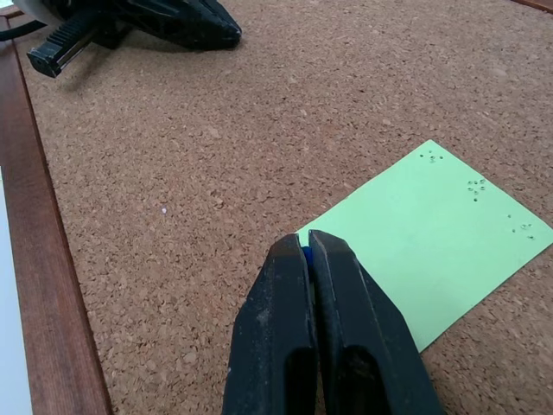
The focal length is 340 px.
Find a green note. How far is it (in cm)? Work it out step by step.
Position in the image: (438, 235)
Edges: (376, 176), (479, 300)
Apparent span = sqrt((479 - 376)^2 + (300 - 176)^2) = 161 px
Physical span ≈ 5.2 cm
Depth = focal length * physical span / apparent span = 340 * 5.2 / 161 = 11.0 cm
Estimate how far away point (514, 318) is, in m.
0.09
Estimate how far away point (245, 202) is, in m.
0.12
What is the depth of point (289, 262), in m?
0.08
